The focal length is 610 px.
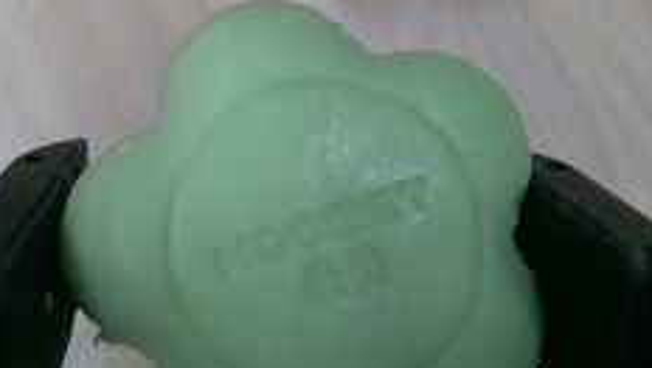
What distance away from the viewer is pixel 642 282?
71mm

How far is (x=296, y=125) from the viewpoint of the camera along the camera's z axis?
6.9 cm

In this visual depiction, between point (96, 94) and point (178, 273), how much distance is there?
0.118 metres

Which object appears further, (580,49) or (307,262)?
(580,49)

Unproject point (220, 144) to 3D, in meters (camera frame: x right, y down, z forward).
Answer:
(-0.012, -0.004, 0.069)

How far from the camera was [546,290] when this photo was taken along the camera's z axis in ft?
0.280

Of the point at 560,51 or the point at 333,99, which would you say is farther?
the point at 560,51

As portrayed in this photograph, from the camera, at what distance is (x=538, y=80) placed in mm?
195

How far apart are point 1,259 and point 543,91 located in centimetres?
17.0

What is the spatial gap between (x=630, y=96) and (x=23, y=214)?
18.6 cm

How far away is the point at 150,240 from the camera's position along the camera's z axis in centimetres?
6.9

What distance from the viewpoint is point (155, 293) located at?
0.069 metres

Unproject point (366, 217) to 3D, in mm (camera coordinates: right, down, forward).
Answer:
(4, 4, 69)

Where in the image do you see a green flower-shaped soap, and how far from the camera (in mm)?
(304, 242), 68 mm

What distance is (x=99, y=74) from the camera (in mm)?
168

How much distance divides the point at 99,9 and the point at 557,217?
0.138m

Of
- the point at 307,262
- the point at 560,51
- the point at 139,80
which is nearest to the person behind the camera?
the point at 307,262

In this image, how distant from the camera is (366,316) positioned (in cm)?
7.0
